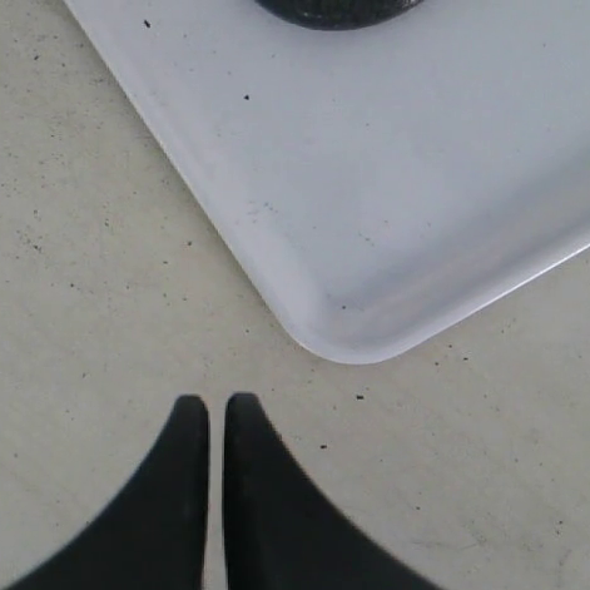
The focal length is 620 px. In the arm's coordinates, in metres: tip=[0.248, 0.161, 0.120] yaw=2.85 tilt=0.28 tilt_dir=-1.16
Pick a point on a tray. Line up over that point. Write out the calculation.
Tray: pixel (392, 172)
Spot straight below the gripper: (270, 315)
Error right in the image: about 0.043 m
Error up in the image: about 0.055 m
Image right, in the arm's axes = (cos(yaw), sin(yaw)) = (cos(2.85), sin(2.85)) = (-0.958, 0.287)
Image up, in the arm's axes = (-sin(yaw), cos(yaw)) = (-0.287, -0.958)
Move = error right * image right + error up * image up = 0.043 * (-0.958, 0.287) + 0.055 * (-0.287, -0.958) = (-0.057, -0.040) m
New position = tip + move = (0.248, 0.161) + (-0.057, -0.040) = (0.191, 0.121) m
Distance to move = sqrt((-0.057)^2 + (-0.040)^2) = 0.070 m
Lined up before the move (within 0.02 m)? 0.070 >= 0.02, so no
